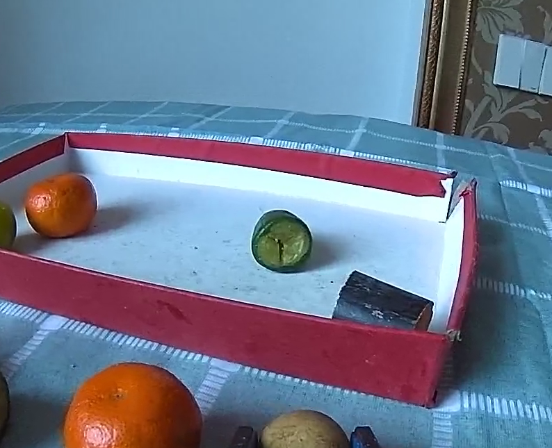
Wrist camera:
How far are the surface at (504, 383) and the surface at (416, 301) from each other? roughly 5.8 centimetres
Find the distance between the surface at (477, 30) and the camera. Around 77.6 centimetres.
Say the depth of the surface at (186, 152). The depth is 39.3 centimetres.
what is distance of the surface at (44, 269) to the camera Depth: 21.9 centimetres.
